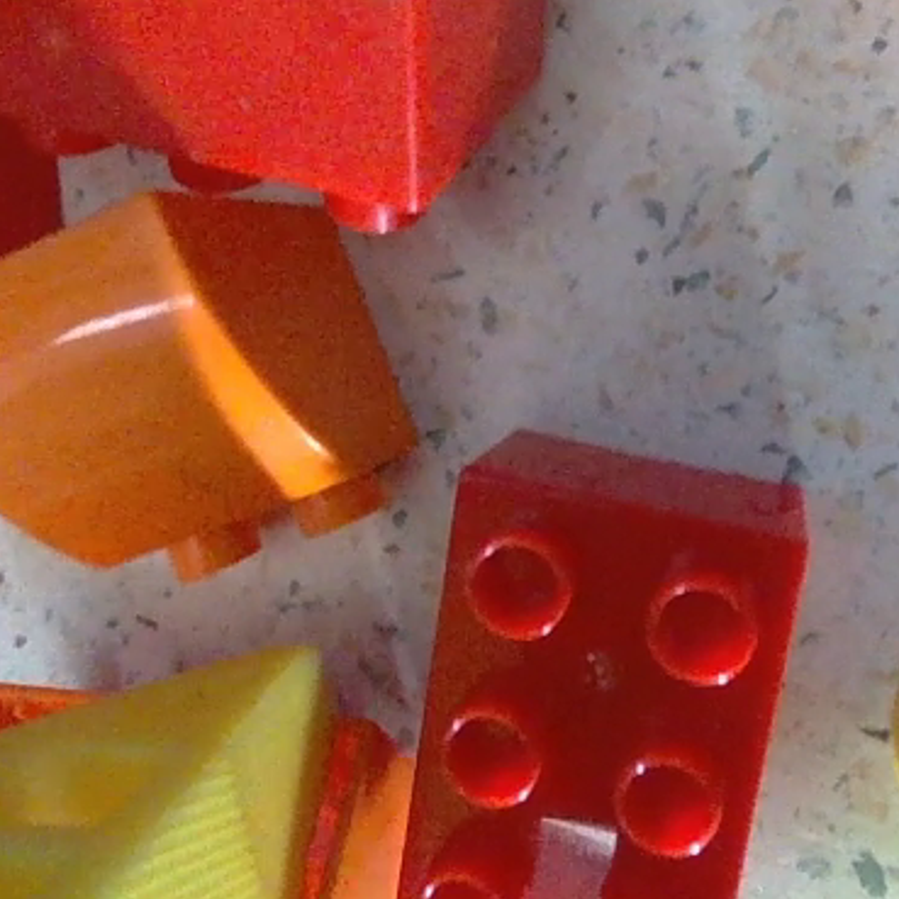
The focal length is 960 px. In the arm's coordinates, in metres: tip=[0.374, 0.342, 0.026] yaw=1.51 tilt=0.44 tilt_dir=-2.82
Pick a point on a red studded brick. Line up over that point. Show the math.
Red studded brick: pixel (617, 680)
Where the gripper would land: (609, 692)
Gap right in the picture: about 0.003 m
Gap up in the picture: about 0.005 m
Picture right, in the arm's axes = (cos(yaw), sin(yaw)) = (cos(1.51), sin(1.51)) = (0.061, 0.998)
Picture up, in the arm's axes = (-sin(yaw), cos(yaw)) = (-0.998, 0.061)
Move = gap right * picture right + gap up * picture up = 0.003 * (0.061, 0.998) + 0.005 * (-0.998, 0.061) = (-0.005, 0.003) m
Target = tip + move = (0.374, 0.342) + (-0.005, 0.003) = (0.369, 0.345) m
Distance to move = sqrt((-0.005)^2 + 0.003^2) = 0.006 m
Already lined up (within 0.02 m)? 0.006 < 0.02, so yes
